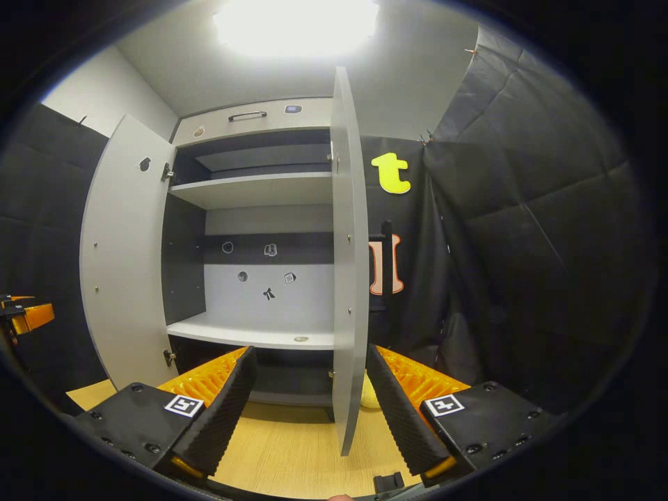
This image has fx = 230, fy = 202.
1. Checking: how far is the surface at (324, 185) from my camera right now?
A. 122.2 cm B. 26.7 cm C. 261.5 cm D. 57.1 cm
D. 57.1 cm
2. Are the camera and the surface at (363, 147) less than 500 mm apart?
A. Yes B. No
B. No
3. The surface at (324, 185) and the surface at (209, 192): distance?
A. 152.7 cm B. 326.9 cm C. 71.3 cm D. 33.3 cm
D. 33.3 cm
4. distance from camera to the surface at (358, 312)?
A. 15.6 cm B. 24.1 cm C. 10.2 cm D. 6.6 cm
B. 24.1 cm
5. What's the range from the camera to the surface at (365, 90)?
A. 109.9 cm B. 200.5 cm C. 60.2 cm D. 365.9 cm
A. 109.9 cm
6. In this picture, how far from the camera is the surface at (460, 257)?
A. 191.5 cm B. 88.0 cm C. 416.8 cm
B. 88.0 cm
